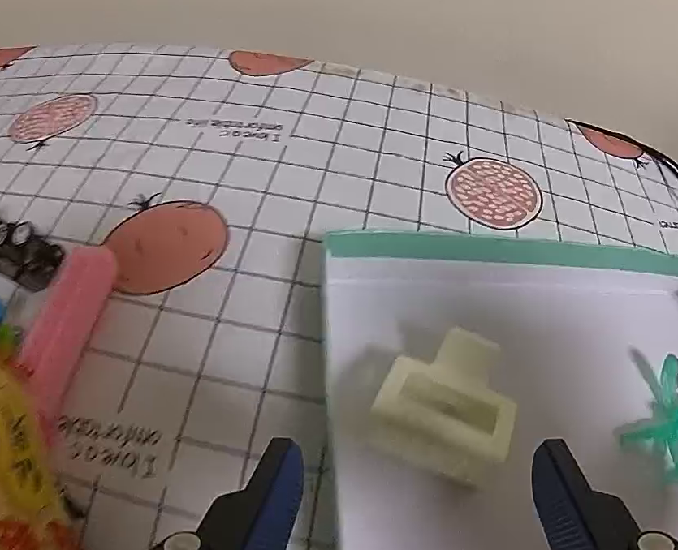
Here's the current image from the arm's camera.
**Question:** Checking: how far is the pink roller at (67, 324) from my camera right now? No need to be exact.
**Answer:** 0.19m.

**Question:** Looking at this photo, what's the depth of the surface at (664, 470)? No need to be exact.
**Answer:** 0.18m.

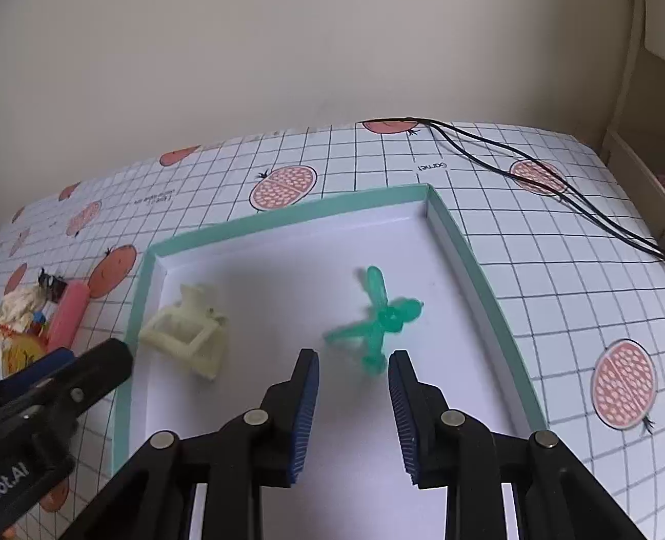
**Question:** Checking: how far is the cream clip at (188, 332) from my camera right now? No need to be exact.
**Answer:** 0.18m.

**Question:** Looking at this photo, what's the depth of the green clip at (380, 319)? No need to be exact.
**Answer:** 0.19m.

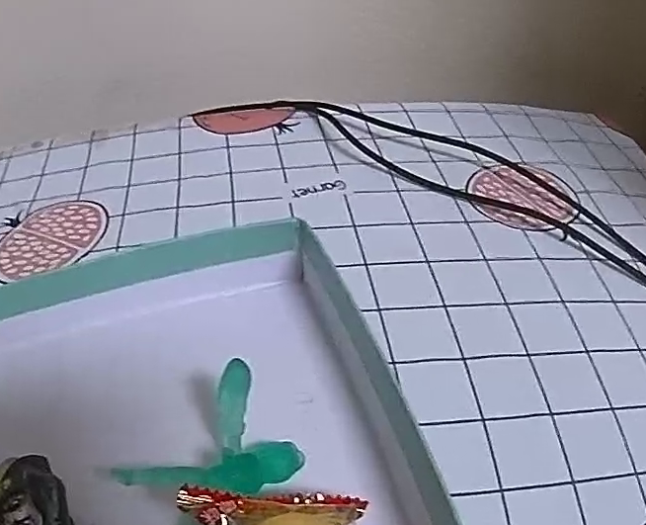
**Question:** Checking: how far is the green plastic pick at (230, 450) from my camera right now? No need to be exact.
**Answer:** 0.19m.

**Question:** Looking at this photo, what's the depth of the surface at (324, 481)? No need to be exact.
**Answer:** 0.19m.

